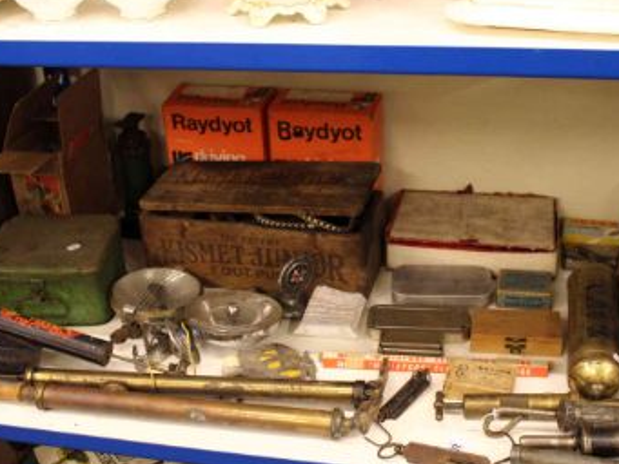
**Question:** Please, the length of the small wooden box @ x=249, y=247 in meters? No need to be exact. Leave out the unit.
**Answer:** 0.4

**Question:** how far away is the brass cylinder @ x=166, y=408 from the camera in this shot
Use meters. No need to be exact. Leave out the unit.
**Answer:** 1.9

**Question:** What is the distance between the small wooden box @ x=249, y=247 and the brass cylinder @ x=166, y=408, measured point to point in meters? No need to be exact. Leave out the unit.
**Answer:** 0.3

